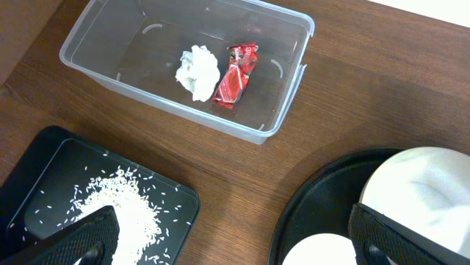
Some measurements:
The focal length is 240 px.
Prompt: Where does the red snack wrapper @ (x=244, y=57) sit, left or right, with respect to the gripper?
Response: right

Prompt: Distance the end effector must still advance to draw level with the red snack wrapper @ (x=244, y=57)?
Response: approx. 33.5 cm

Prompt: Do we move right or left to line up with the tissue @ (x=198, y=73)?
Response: left

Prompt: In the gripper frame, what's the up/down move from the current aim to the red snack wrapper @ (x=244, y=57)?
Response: 1.1 cm up

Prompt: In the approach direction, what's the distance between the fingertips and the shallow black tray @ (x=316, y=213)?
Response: approx. 18.8 cm

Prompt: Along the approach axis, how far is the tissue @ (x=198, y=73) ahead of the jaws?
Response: approx. 30.8 cm

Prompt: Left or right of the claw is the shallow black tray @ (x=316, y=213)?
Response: right

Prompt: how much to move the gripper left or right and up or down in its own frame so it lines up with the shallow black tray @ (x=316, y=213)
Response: 11.8 cm right and 18.4 cm down

